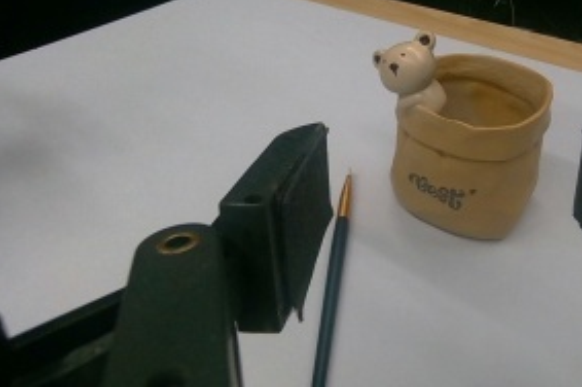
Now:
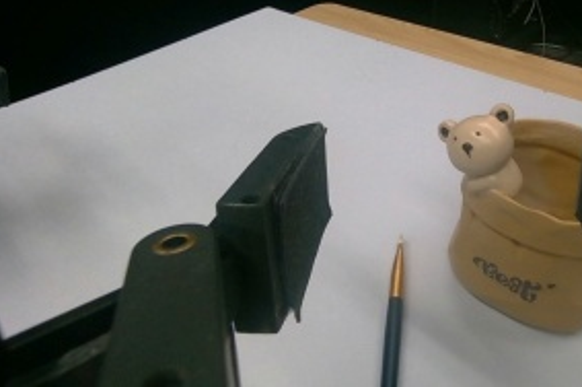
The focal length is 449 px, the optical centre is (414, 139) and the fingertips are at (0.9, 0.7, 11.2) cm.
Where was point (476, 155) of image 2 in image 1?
[401, 73]
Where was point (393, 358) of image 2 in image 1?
[337, 263]
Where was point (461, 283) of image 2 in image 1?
[400, 203]
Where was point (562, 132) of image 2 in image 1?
[486, 65]
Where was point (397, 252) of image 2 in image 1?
[346, 181]
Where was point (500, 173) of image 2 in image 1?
[425, 91]
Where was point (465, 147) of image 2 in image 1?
[392, 66]
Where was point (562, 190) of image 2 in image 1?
[491, 119]
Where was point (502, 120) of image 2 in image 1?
[425, 44]
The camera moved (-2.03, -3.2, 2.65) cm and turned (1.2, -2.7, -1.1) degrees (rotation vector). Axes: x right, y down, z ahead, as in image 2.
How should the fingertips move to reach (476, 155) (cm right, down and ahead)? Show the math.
Match in image 1: (401, 73)
Lens distortion: small
Without the rotation = (401, 73) rotated by (-1.2, 2.7, 1.1) degrees = (423, 83)
Disparity in y = 83 − 155 = -72 px
Pixels from centre = 83 − 139 = -56 px
Depth = (focal length × move down − pixels from centre × move ahead) / disparity = (449 × (-3.2) − (-56) × 2.65) / (-72) = (-1436.8 − (-148.4)) / (-72) = -1288.4 / (-72) = 17.9 cm
Right of the camera = (x − centre x) × depth / focal length = (476 − 414) × 17.9 / 449 = 2.5 cm
Down from the camera = (y − centre y) × depth / focal length = (155 − 139) × 17.9 / 449 = 0.6 cm
From the fingertips = (right, down, depth) − fingertips = (2.5, 0.6, 17.9) − (0.9, 0.7, 11.2) = (1.6, -0.1, 6.7) cm
Between the fingers? no
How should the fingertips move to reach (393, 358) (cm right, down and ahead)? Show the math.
Match in image 1: (337, 263)
Lens distortion: small
Without the rotation = (337, 263) rotated by (-1.2, 2.7, 1.1) degrees = (356, 271)
Disparity in y = 271 − 358 = -87 px
Pixels from centre = 271 − 139 = 132 px
Depth = (focal length × move down − pixels from centre × move ahead) / disparity = (449 × (-3.2) − 132 × 2.65) / (-87) = (-1436.8 − 349.8) / (-87) = -1786.6 / (-87) = 20.5 cm
Right of the camera = (x − centre x) × depth / focal length = (393 − 414) × 20.5 / 449 = -1.0 cm
Down from the camera = (y − centre y) × depth / focal length = (358 − 139) × 20.5 / 449 = 10.0 cm
From the fingertips = (right, down, depth) − fingertips = (-1.0, 10.0, 20.5) − (0.9, 0.7, 11.2) = (-1.9, 9.3, 9.3) cm
Between the fingers? no
